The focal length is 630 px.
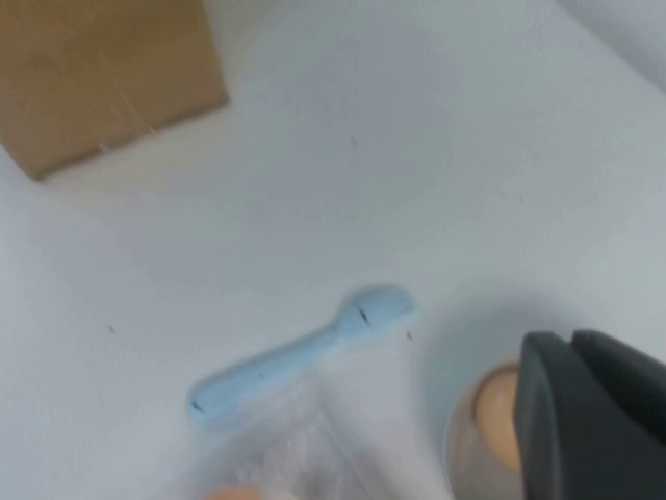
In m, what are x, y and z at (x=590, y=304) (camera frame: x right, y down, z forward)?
(0.170, 0.030, 0.405)

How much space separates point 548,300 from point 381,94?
0.216 metres

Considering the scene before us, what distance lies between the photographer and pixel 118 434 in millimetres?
381

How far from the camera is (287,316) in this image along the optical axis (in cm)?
41.4

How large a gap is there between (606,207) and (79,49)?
0.369 m

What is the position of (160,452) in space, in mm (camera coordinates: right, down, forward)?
(-96, 115, 372)

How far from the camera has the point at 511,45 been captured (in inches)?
20.97

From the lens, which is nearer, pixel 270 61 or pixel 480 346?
pixel 480 346

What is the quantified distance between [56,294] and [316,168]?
0.205 meters

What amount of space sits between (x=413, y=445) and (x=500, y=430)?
0.058m

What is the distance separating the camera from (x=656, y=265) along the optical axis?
1.377ft

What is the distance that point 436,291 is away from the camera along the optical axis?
418 millimetres

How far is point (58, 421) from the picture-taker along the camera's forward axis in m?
0.385

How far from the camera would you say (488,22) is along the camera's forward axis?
1.802ft

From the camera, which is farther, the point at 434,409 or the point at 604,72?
the point at 604,72

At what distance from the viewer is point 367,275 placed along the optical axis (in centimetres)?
42.7

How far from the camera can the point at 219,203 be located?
46.4cm

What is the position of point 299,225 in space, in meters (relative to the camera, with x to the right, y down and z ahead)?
(-0.018, -0.023, 0.452)

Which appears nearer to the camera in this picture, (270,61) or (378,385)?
(378,385)

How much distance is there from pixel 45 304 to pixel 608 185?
401 millimetres

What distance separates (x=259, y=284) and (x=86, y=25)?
0.644ft
